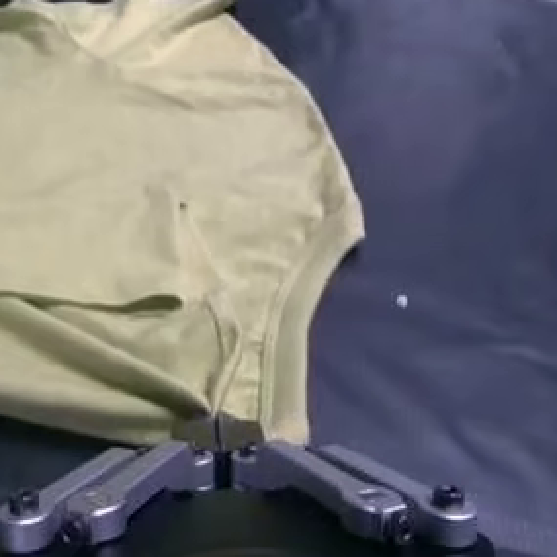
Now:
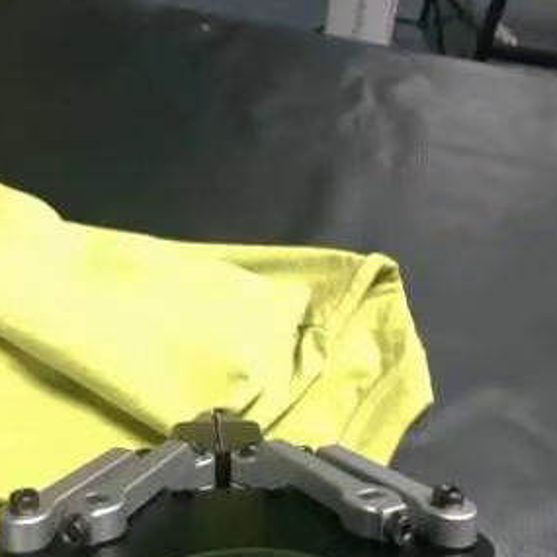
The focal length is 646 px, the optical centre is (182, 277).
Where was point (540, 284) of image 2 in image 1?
[453, 129]
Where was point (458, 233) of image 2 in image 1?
[389, 99]
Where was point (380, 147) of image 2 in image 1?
[324, 41]
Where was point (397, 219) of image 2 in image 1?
[338, 95]
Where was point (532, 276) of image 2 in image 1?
[447, 125]
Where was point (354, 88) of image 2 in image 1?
out of view
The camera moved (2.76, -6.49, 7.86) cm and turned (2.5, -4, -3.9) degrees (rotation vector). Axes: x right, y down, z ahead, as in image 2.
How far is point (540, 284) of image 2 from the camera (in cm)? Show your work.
Match in image 1: (453, 129)
Lens distortion: small
Without the rotation = (453, 129) rotated by (-2.5, 4, 3.9) degrees = (514, 175)
Shift in y = 175 - 284 = -109 px
Pixels from centre = 175 - 277 = -102 px
Depth = (focal length * move down - pixels from centre * move ahead) / shift = (646 * (-6.49) - (-102) * 7.86) / (-109) = (-4192.54 - (-801.72)) / (-109) = -3390.82 / (-109) = 31.1 cm
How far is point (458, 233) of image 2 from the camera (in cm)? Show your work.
Match in image 1: (389, 99)
Lens distortion: small
Without the rotation = (389, 99) rotated by (-2.5, 4, 3.9) degrees = (448, 141)
Shift in y = 141 - 233 = -92 px
Pixels from centre = 141 - 277 = -136 px
Depth = (focal length * move down - pixels from centre * move ahead) / shift = (646 * (-6.49) - (-136) * 7.86) / (-92) = (-4192.54 - (-1068.96)) / (-92) = -3123.58 / (-92) = 34.0 cm
